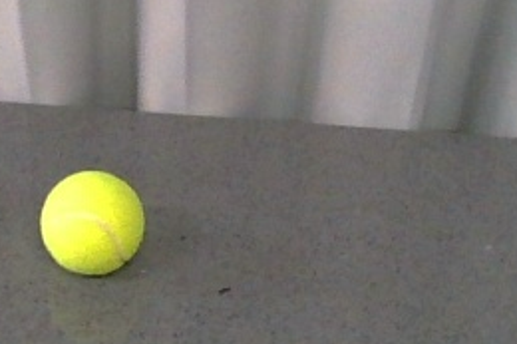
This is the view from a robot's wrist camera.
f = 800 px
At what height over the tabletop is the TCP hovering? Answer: 0.283 metres
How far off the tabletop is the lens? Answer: 0.354 metres
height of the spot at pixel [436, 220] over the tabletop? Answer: 0.000 metres
